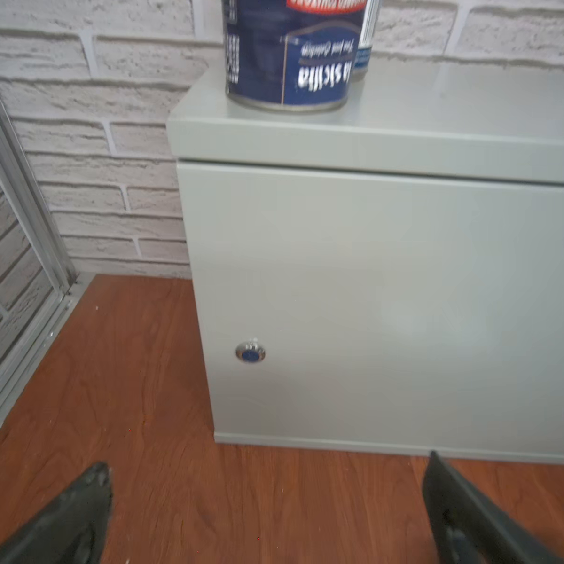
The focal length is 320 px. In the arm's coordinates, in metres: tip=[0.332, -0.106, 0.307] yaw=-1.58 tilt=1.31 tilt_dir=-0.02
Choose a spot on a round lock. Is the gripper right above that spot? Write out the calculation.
Round lock: at (249, 353)
Going straight down, the gripper lands: below the image
Gap right in the image ≈ -0.006 m
Gap up in the image ≈ 0.139 m
Image right, in the arm's axes = (cos(yaw), sin(yaw)) = (cos(-1.58), sin(-1.58)) = (-0.009, -1.000)
Image up, in the arm's axes = (-sin(yaw), cos(yaw)) = (1.000, -0.009)
Move = gap right * image right + gap up * image up = -0.006 * (-0.009, -1.000) + 0.139 * (1.000, -0.009) = (0.139, 0.005) m
New position = tip + move = (0.332, -0.106) + (0.139, 0.005) = (0.471, -0.101) m
Length of the move = sqrt(0.139^2 + 0.005^2) = 0.139 m
Lined up (within 0.02 m)? 0.139 >= 0.02, so no
